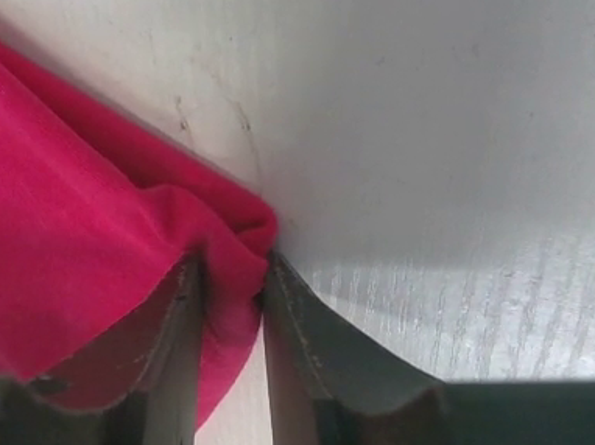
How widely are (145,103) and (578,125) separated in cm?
9.1

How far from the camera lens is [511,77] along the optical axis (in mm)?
105

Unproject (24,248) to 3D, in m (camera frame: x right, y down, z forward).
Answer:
(-0.079, 0.008, 0.167)

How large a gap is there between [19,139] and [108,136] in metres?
0.025

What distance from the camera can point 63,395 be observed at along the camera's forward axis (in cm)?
6.7

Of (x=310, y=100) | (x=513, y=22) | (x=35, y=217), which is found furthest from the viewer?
(x=35, y=217)

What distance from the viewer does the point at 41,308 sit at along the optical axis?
0.581 feet

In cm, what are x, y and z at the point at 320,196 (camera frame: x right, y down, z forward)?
(0.5, -0.6, 13.4)

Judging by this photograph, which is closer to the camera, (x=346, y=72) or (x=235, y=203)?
(x=346, y=72)

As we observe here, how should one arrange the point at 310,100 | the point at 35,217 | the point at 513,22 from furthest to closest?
1. the point at 35,217
2. the point at 310,100
3. the point at 513,22

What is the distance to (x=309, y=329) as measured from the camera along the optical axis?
0.095 m

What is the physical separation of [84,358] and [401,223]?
72mm

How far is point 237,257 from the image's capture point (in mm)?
137

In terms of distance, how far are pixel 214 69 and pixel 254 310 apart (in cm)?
5.9

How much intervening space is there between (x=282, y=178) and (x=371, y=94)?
29 millimetres

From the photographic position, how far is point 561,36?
9.9cm

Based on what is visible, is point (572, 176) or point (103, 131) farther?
point (103, 131)

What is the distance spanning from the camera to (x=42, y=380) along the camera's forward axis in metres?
0.073

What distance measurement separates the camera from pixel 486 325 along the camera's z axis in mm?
135

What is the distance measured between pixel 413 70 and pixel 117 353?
7.1 cm

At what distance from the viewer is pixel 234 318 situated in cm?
14.9

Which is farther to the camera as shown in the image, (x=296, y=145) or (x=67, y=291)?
(x=67, y=291)

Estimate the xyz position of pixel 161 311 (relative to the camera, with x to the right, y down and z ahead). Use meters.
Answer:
(-0.023, 0.015, 0.102)
